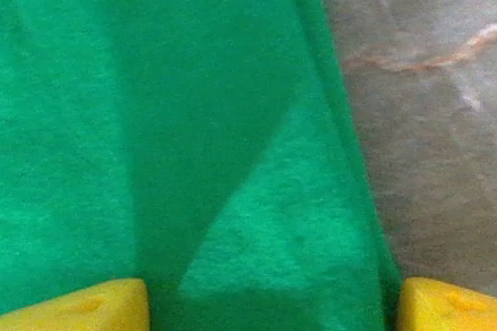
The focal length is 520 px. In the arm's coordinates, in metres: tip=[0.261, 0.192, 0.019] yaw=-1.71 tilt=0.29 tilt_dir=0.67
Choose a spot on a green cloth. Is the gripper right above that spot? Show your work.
Green cloth: at (92, 79)
Spot straight below the gripper: (275, 301)
Gap right in the picture ≈ -0.030 m
Gap up in the picture ≈ 0.040 m
Picture right, in the arm's axes = (cos(yaw), sin(yaw)) = (cos(-1.71), sin(-1.71)) = (-0.139, -0.990)
Picture up, in the arm's axes = (-sin(yaw), cos(yaw)) = (0.990, -0.139)
Move = gap right × picture right + gap up × picture up = -0.030 × (-0.139, -0.990) + 0.040 × (0.990, -0.139) = (0.044, 0.024) m
Target = tip + move = (0.261, 0.192) + (0.044, 0.024) = (0.305, 0.216) m
Distance to move = √(0.044² + 0.024²) = 0.050 m
Lined up (within 0.02 m)? 0.050 ≥ 0.02, so no
